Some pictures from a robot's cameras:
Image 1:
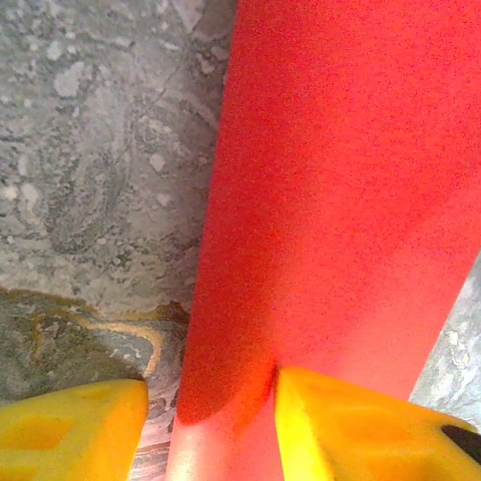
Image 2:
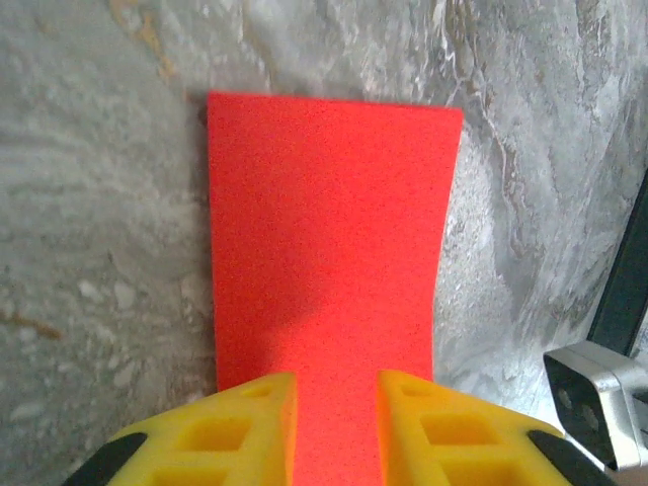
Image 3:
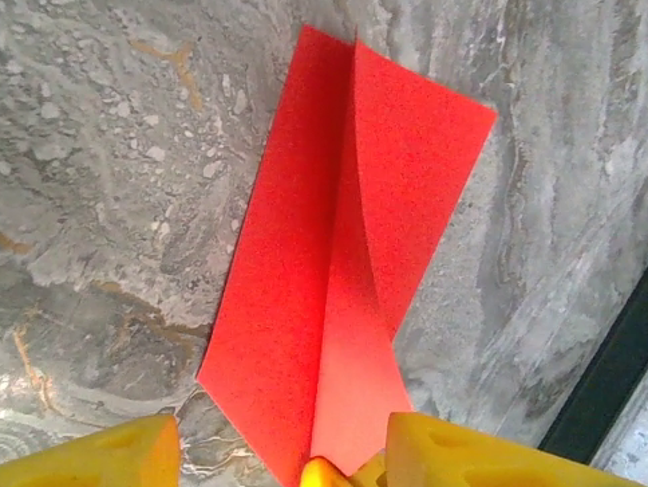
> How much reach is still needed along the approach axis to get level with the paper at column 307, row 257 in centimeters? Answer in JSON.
{"value_cm": 7.6}
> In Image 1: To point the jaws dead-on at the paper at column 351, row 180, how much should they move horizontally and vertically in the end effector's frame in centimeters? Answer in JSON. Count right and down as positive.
{"right_cm": 3.1, "down_cm": -4.8}
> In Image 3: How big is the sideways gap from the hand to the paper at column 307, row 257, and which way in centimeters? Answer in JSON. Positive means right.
{"right_cm": 0.8}
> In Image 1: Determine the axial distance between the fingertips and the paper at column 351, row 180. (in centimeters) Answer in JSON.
{"value_cm": 0.9}
